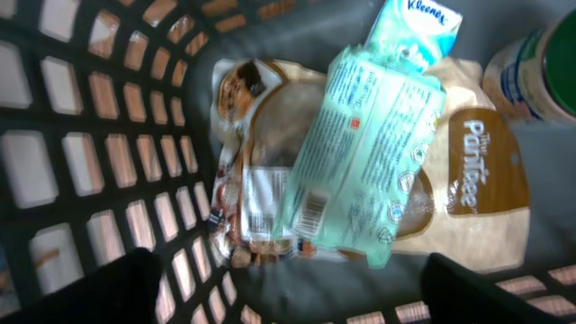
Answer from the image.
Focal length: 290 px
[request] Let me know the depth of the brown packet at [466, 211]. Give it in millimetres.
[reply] Around 187 mm.
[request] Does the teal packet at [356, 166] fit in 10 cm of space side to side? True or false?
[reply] true
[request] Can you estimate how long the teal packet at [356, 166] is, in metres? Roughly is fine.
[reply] My estimate is 0.11 m.
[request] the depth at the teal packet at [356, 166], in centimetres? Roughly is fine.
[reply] I'd say 17 cm.
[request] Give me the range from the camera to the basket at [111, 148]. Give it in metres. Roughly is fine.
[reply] About 0.14 m.
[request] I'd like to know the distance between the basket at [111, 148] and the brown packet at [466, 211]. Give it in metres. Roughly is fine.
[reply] Roughly 0.21 m.
